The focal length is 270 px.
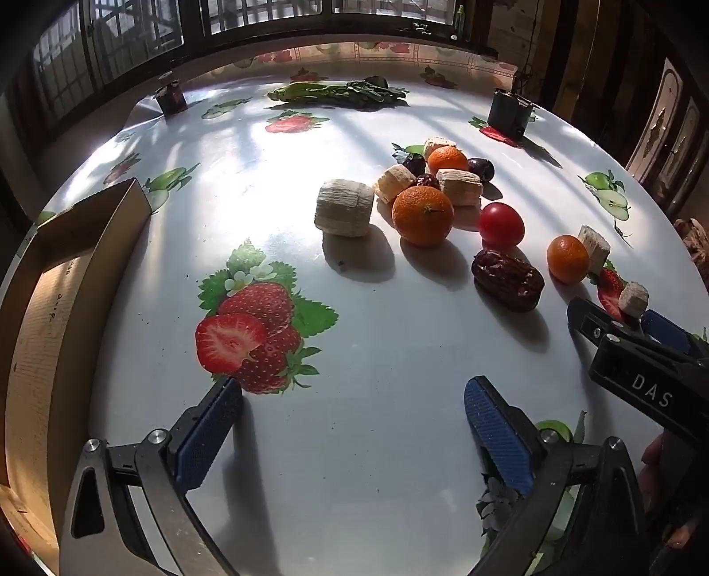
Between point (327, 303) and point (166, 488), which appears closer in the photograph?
point (166, 488)

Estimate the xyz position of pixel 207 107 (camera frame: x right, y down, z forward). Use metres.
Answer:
(-0.266, -0.350, 0.352)

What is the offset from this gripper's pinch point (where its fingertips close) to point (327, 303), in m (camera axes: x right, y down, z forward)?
(-0.013, -0.032, 0.007)

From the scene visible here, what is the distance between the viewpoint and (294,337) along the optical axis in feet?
0.417

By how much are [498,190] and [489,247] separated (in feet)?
0.262

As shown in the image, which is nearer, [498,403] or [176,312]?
[498,403]

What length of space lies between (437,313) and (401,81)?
0.508 meters

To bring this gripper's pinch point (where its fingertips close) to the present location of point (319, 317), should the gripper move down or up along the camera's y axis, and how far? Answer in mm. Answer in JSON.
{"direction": "up", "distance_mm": 26}

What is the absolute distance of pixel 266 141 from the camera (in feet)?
0.779

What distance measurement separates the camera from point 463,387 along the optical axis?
0.115m

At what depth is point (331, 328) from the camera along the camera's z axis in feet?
0.428

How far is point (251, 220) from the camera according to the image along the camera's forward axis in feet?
0.558

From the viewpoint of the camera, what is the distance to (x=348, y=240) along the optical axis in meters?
0.160

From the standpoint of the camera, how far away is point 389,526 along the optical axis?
8.2 cm

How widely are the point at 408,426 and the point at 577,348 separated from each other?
0.117 m

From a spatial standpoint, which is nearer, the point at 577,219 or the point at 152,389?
the point at 152,389

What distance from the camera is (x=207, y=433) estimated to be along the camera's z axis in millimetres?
75

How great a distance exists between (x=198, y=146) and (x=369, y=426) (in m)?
0.332

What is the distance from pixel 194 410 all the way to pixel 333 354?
66mm

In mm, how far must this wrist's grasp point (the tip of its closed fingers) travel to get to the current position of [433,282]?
64

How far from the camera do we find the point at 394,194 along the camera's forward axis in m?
0.164

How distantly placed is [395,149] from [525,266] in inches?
6.63

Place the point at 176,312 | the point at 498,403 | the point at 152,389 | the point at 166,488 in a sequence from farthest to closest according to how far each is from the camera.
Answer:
the point at 176,312, the point at 152,389, the point at 498,403, the point at 166,488

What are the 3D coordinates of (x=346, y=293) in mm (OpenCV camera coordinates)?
(-4, -3, 141)

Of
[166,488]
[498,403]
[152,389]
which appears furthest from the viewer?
[152,389]

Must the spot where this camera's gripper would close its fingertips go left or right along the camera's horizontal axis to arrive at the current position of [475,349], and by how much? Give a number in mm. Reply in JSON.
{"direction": "right", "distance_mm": 61}

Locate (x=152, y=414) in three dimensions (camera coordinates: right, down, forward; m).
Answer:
(-0.102, 0.059, 0.101)
